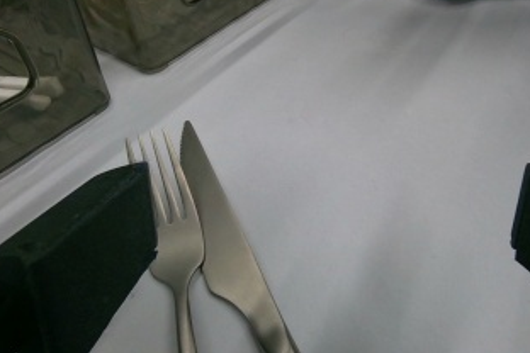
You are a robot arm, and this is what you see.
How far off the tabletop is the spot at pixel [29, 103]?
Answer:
Roughly 2.7 cm.
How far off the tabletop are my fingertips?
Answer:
Roughly 5.7 cm.
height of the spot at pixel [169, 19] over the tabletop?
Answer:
Roughly 2.9 cm.
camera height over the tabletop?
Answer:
Roughly 14.4 cm.
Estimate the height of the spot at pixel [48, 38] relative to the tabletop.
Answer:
Roughly 5.0 cm.
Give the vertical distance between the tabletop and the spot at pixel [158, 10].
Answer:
Roughly 3.7 cm.
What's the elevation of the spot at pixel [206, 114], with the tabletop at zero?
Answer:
Roughly 0.0 cm.
